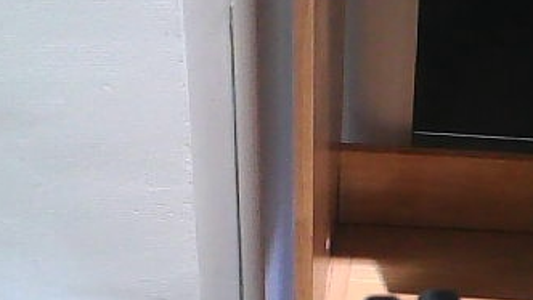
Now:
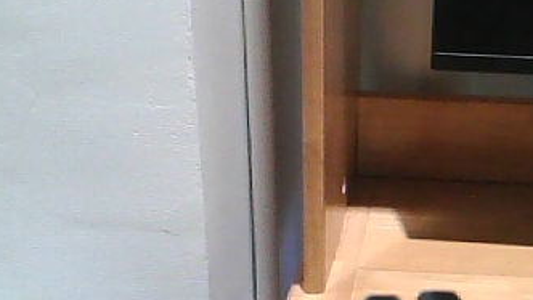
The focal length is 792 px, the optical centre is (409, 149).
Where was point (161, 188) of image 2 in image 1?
[158, 261]
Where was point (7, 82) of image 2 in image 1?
[12, 166]
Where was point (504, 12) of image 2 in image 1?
[480, 94]
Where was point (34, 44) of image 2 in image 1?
[39, 131]
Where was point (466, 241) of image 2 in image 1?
hidden
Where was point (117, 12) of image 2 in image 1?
[120, 104]
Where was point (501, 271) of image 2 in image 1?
out of view
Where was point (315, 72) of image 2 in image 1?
[305, 156]
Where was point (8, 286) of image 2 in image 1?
out of view
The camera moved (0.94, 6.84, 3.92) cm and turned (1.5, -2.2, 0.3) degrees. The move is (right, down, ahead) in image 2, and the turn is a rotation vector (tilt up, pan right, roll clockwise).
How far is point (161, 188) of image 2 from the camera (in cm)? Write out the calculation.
Match in image 1: (158, 261)
Lens distortion: small
Corrected for the turn = (158, 261) rotated by (-1.5, 2.2, -0.3) degrees = (191, 282)
Shift in y = 282 - 188 = 94 px
Pixels from centre = 282 - 149 = 133 px
Depth = (focal length × move down - pixels from centre × move ahead) / shift = (792 × 6.84 - 133 × 3.92) / 94 = (5417.28 - 521.36) / 94 = 4895.92 / 94 = 52.1 cm
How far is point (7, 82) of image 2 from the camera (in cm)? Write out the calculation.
Match in image 1: (12, 166)
Lens distortion: small
Corrected for the turn = (12, 166) rotated by (-1.5, 2.2, -0.3) degrees = (49, 188)
Shift in y = 188 - 82 = 106 px
Pixels from centre = 188 - 149 = 39 px
Depth = (focal length × move down - pixels from centre × move ahead) / shift = (792 × 6.84 - 39 × 3.92) / 106 = (5417.28 - 152.88) / 106 = 5264.4 / 106 = 49.7 cm
